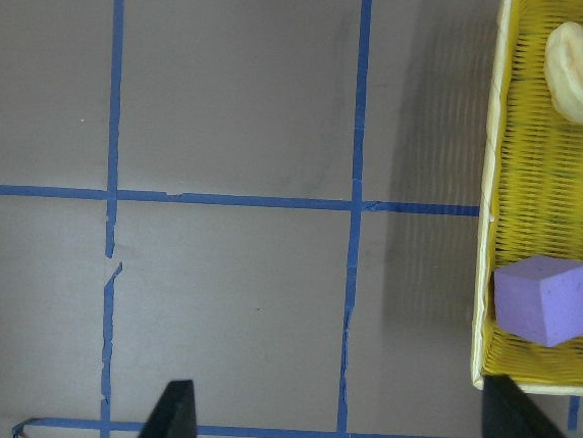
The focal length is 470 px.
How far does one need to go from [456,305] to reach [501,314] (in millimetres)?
50

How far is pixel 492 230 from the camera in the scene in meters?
0.421

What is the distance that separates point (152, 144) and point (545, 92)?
38.6cm

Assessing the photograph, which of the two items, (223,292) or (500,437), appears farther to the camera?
(223,292)

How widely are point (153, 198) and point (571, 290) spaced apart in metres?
0.389

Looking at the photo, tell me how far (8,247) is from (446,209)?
44.1 centimetres

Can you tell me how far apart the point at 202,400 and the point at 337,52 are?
14.71 inches

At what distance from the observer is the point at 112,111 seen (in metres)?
0.470

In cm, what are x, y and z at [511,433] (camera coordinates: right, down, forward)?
(5.9, 5.7, 12.5)

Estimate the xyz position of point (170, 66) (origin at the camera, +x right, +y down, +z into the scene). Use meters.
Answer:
(-0.118, -0.149, 0.465)

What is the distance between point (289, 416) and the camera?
18.99 inches

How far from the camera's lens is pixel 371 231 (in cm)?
47.0

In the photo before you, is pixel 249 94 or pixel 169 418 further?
pixel 249 94

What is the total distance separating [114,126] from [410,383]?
1.286ft

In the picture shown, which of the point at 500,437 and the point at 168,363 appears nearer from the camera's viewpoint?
the point at 500,437

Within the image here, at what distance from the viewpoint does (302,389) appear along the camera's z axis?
1.577ft

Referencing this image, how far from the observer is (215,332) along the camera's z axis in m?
0.480

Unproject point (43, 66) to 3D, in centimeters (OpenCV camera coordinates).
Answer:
(-24.4, -15.0, 46.9)

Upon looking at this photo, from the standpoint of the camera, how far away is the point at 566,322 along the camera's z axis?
39.2 cm

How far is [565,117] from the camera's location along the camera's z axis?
1.480 feet

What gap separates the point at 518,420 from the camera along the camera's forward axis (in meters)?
0.121
